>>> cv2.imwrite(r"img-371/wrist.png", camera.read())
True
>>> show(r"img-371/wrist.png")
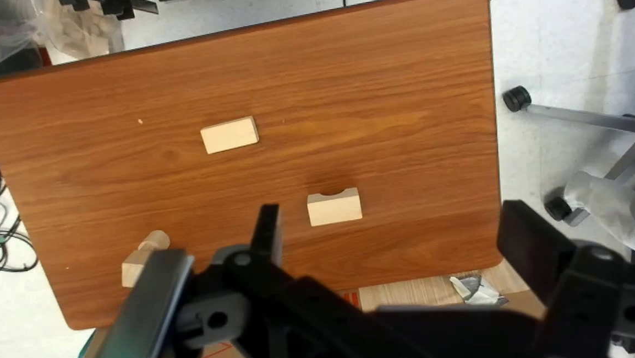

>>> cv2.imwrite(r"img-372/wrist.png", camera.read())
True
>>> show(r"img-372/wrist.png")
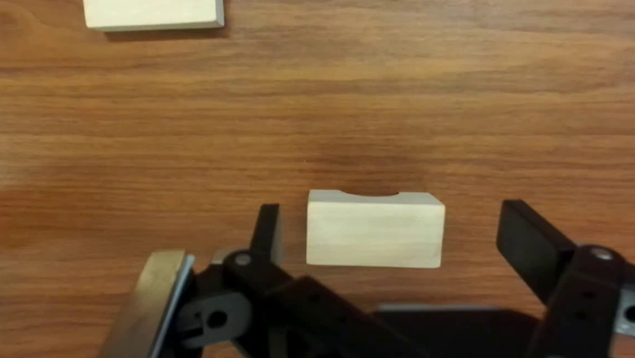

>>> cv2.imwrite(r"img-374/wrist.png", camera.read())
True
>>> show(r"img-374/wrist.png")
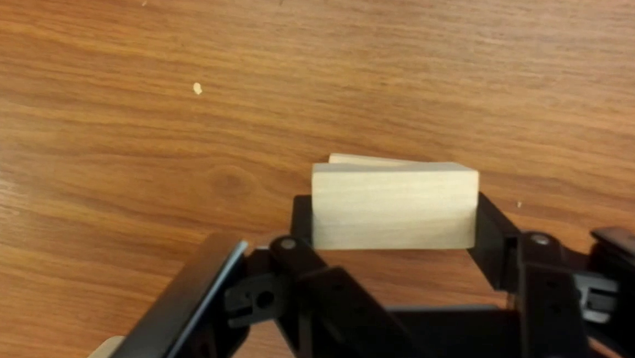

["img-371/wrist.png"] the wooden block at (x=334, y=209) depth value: 472 millimetres.
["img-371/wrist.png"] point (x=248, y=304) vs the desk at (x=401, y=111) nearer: Point (x=248, y=304).
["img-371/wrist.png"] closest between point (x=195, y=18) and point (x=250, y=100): Point (x=250, y=100).
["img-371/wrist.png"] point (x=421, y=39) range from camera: 436 millimetres.
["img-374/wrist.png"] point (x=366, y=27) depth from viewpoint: 190 millimetres.
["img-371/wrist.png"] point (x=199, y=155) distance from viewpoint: 488 millimetres.
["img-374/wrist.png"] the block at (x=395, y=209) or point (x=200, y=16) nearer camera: The block at (x=395, y=209).
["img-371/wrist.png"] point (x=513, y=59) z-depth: 1141 millimetres.
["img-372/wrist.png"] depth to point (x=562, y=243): 126 millimetres.
